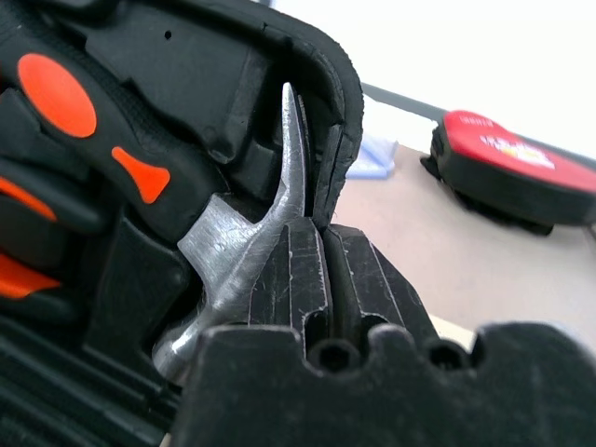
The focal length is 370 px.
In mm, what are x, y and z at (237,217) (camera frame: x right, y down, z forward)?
(-19, -1, 120)

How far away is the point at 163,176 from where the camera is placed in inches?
4.96

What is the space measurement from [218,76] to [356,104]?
0.047 m

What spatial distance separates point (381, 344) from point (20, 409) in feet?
0.500

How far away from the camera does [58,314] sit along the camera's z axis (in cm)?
15.0

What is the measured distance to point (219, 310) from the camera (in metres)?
0.120

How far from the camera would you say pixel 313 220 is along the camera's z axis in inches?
4.62

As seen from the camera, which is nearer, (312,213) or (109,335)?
(312,213)

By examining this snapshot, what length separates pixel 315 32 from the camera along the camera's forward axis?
10.7 centimetres

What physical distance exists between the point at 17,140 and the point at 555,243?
17.75 inches

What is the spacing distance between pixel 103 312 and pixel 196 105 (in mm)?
91

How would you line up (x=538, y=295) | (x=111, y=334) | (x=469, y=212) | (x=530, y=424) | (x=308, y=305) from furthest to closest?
(x=469, y=212) → (x=538, y=295) → (x=111, y=334) → (x=308, y=305) → (x=530, y=424)

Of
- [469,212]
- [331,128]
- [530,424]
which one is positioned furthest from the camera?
[469,212]

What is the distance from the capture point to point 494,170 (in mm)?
363

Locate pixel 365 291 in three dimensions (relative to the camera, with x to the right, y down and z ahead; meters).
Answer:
(0.014, 0.013, 0.070)

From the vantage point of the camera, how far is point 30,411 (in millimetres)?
139

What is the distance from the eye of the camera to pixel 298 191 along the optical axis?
0.118 metres

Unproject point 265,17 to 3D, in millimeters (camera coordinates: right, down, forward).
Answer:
(-9, -61, 109)

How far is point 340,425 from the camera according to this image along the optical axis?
0.160ft

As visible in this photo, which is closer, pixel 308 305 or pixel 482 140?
pixel 308 305

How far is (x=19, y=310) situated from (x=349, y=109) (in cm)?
15.4

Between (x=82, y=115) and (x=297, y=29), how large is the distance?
0.263 ft

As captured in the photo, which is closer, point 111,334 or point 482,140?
point 111,334
